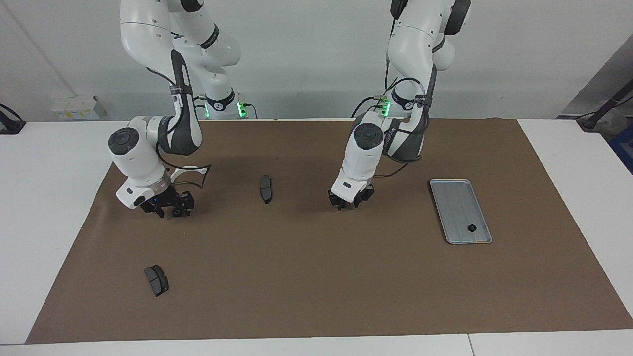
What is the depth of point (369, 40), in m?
1.648
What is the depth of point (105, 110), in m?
1.933
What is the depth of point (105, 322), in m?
0.790
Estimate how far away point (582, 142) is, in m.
1.209
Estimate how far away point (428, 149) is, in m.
1.160
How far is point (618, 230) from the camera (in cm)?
98.6
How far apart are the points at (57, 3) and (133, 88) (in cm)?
50.8
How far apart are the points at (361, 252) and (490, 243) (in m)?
0.404
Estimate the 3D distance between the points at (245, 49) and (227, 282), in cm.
129.3
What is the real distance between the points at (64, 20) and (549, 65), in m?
2.660
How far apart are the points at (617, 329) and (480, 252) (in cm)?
37.2
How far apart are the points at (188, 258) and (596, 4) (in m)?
2.212
